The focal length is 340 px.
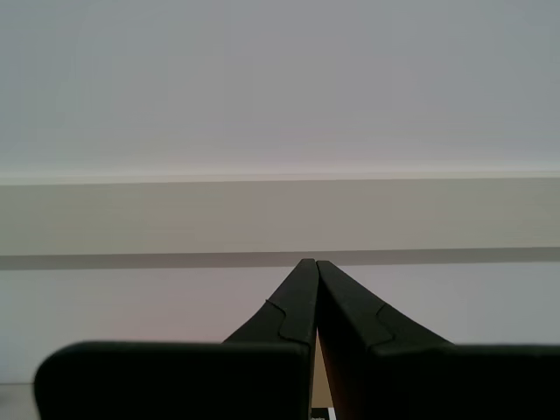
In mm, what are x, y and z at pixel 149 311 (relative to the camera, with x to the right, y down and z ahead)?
(-248, 181, 615)

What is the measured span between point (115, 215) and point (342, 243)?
1.141 feet

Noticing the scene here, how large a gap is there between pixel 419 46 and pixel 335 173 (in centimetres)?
19.9

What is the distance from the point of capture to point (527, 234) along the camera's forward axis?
509 millimetres

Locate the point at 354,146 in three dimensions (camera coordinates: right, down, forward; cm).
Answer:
(10.0, -9.4, 48.9)

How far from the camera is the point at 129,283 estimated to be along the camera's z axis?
592mm

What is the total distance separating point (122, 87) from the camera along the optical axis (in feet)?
1.510

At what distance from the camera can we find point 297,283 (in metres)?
0.086

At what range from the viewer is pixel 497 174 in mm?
485

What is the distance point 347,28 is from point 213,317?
20.34 inches

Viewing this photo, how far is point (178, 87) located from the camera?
461mm

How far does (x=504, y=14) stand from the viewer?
429mm

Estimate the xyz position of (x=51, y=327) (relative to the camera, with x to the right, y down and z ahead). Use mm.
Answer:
(-437, 216, 625)

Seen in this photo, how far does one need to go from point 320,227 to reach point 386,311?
17.66 inches

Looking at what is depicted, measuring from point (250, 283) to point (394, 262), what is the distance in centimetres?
24.7

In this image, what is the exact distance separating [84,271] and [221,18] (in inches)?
18.34

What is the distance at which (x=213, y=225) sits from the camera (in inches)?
20.25

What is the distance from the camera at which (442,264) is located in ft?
1.846
